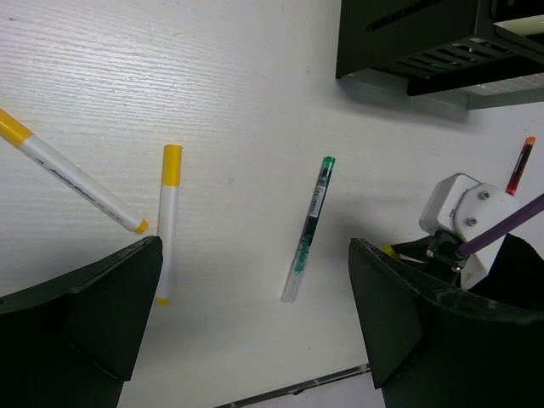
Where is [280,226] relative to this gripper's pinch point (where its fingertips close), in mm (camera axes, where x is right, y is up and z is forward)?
(18, -1, 154)

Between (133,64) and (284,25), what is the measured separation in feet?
0.425

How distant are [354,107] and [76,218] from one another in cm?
26.1

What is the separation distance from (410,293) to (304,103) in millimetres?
243

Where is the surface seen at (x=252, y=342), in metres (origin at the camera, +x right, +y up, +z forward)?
(-0.012, -0.124, 0.306)

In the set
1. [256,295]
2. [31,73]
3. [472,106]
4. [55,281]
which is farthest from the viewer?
[472,106]

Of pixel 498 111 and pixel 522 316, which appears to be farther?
pixel 498 111

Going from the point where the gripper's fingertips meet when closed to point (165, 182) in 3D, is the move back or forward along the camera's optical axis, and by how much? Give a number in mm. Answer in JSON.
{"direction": "forward", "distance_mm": 97}

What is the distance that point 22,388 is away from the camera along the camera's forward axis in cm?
6.9

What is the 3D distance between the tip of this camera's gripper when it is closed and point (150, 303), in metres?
0.049

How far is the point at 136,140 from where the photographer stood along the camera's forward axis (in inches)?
9.34

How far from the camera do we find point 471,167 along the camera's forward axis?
428mm

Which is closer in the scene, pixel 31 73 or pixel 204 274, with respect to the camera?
pixel 31 73

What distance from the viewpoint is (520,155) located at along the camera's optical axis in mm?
479

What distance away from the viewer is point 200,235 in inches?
10.60

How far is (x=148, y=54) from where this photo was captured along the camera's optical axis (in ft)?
0.766

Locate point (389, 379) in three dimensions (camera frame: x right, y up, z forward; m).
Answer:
(0.037, -0.052, 0.100)

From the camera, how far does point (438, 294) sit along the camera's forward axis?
8.2 cm

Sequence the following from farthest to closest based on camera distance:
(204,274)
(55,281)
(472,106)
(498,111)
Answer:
(498,111), (472,106), (204,274), (55,281)

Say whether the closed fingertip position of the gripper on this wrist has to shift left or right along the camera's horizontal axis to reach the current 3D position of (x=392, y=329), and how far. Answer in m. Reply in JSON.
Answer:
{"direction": "right", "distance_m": 0.043}

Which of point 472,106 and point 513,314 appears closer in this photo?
point 513,314

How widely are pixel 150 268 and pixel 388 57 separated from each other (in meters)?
0.233

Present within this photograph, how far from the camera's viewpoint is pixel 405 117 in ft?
1.181

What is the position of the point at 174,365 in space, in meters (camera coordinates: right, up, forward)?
(-0.075, -0.130, 0.273)

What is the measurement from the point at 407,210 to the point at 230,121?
233mm

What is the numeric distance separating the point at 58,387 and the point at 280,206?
235 millimetres

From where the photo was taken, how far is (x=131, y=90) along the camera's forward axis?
0.232 metres
